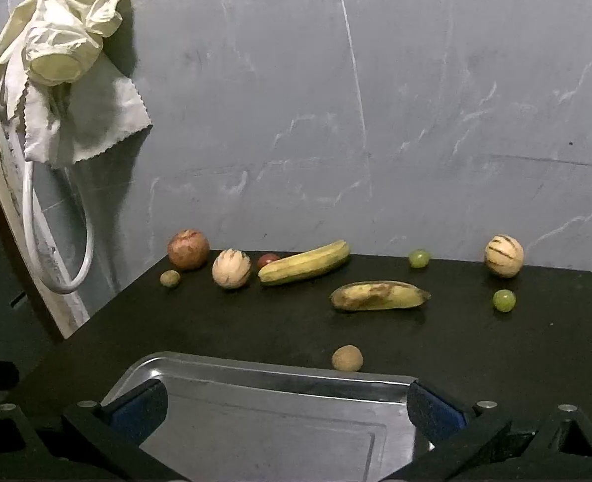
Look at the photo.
<question>Using depth, how far is pixel [242, 354] from the small round tan fruit at [347, 358]?</question>
<answer>It's about 11.9 cm.</answer>
<question>What distance separates the spotted banana at [379, 295] from the camera?</question>
<answer>Its depth is about 39.0 cm.</answer>
<question>Tell me the distance from the camera to the table at [531, 373].</question>
<answer>I'd estimate 27.4 cm.</answer>
<question>Estimate how far from the lens the small round tan fruit at [347, 358] is.</question>
<answer>The depth is 31.2 cm.</answer>
<question>Say the depth of the tiny fruit at [171, 277].</question>
<answer>I'd estimate 52.8 cm.</answer>
<question>Of the two, pixel [114, 277] and pixel [555, 68], which one is farther back?</question>
<answer>Pixel [114, 277] is the more distant one.</answer>
<question>If I'm looking through this camera, how far away is the empty metal tray at [283, 380]?</question>
<answer>Looks like 31.3 cm.</answer>
